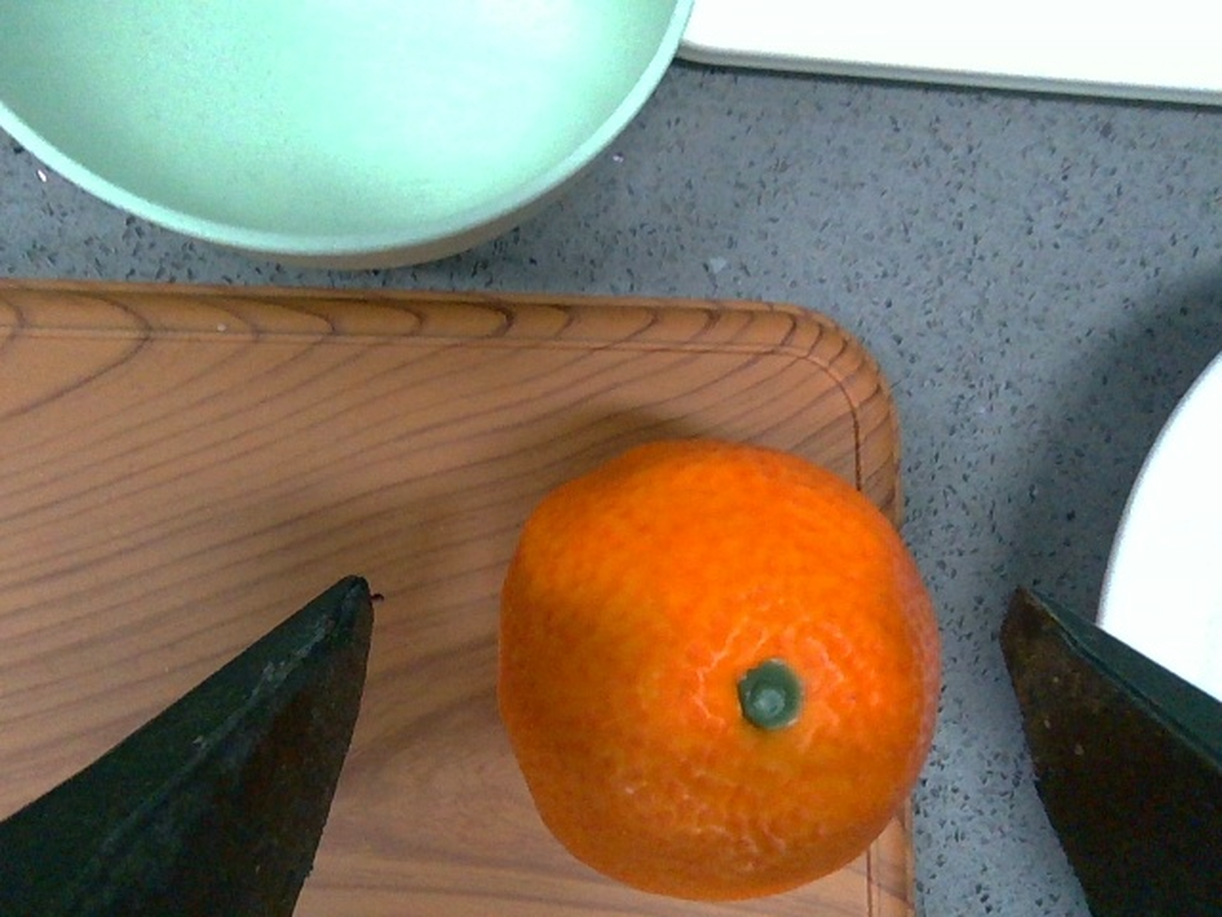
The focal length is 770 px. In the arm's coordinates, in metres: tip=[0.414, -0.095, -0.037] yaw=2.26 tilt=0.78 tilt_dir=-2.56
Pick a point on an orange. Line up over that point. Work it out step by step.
Orange: at (715, 669)
Where the gripper would land: (686, 608)
Error right in the picture ≈ 0.003 m
Error up in the picture ≈ -0.008 m
Picture right, in the arm's axes = (cos(yaw), sin(yaw)) = (cos(2.26), sin(2.26)) = (-0.636, 0.772)
Picture up, in the arm's axes = (-sin(yaw), cos(yaw)) = (-0.772, -0.636)
Move = error right · picture right + error up · picture up = 0.003 · (-0.636, 0.772) + (-0.008) · (-0.772, -0.636) = (0.004, 0.007) m
Goal = tip + move = (0.414, -0.095) + (0.004, 0.007) = (0.418, -0.088) m
Length of the move = √(0.004² + 0.007²) = 0.008 m
Lined up before moving (within 0.02 m)? 0.008 < 0.02, so yes
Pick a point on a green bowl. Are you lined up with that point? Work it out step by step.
Green bowl: at (323, 113)
Where the gripper would land: (686, 608)
Error right in the picture ≈ -0.071 m
Error up in the picture ≈ 0.113 m
Picture right, in the arm's axes = (cos(yaw), sin(yaw)) = (cos(2.26), sin(2.26)) = (-0.636, 0.772)
Picture up, in the arm's axes = (-sin(yaw), cos(yaw)) = (-0.772, -0.636)
Move = error right · picture right + error up · picture up = -0.071 · (-0.636, 0.772) + 0.113 · (-0.772, -0.636) = (-0.042, -0.127) m
Goal = tip + move = (0.414, -0.095) + (-0.042, -0.127) = (0.372, -0.222) m
Length of the move = √((-0.042)² + (-0.127)²) = 0.134 m
Lined up (within 0.02 m)? 0.134 ≥ 0.02, so no
